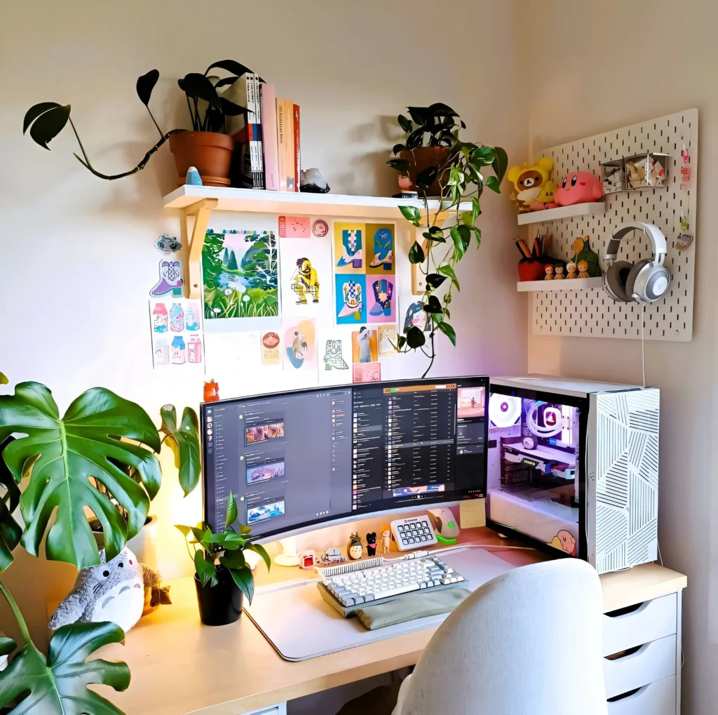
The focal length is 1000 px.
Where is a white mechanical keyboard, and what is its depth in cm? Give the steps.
Position in the image: (383, 579)
Opposite edges: (319, 590), (459, 574)
Apparent size = √((459 - 319)² + (590 - 574)²) = 141 px
Real size ≈ 34.3 cm
Depth = focal length × real size / apparent size = 1000 × 34.3 / 141 = 243.3 cm
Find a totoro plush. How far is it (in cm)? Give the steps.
Position in the image: (107, 592)
Opposite edges: (50, 624), (151, 569)
Apparent size = √((151 - 50)² + (624 - 569)²) = 115 px
Real size ≈ 25.8 cm
Depth = focal length × real size / apparent size = 1000 × 25.8 / 115 = 224.3 cm
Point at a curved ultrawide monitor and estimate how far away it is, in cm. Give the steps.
Position in the image: (346, 452)
Opposite edges: (205, 471), (487, 433)
Apparent size = √((487 - 205)² + (471 - 433)²) = 285 px
Real size ≈ 72.2 cm
Depth = focal length × real size / apparent size = 1000 × 72.2 / 285 = 253.3 cm
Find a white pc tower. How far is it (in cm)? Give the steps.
Position in the image: (576, 467)
Opposite edges: (514, 378), (641, 562)
Apparent size = √((641 - 514)² + (562 - 378)²) = 224 px
Real size ≈ 57.1 cm
Depth = focal length × real size / apparent size = 1000 × 57.1 / 224 = 254.9 cm
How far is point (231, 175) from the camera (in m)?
2.44
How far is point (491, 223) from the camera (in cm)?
296.5
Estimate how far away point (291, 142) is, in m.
2.41
